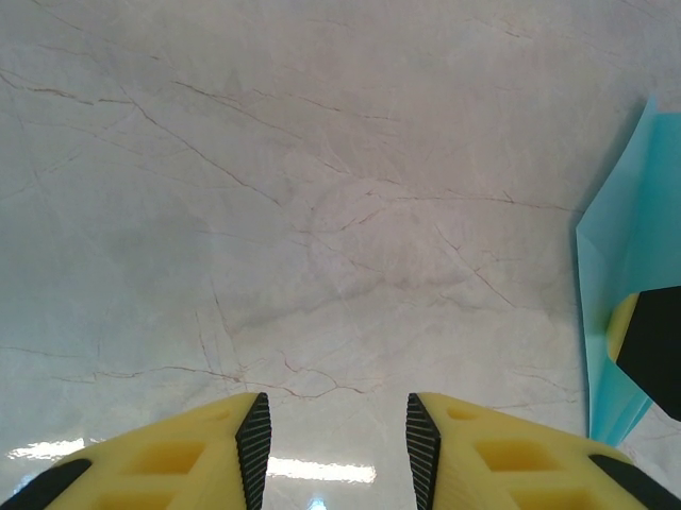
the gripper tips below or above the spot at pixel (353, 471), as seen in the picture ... above
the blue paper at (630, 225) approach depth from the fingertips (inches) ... 6
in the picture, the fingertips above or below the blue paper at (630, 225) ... below
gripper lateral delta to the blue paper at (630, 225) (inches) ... 7 right
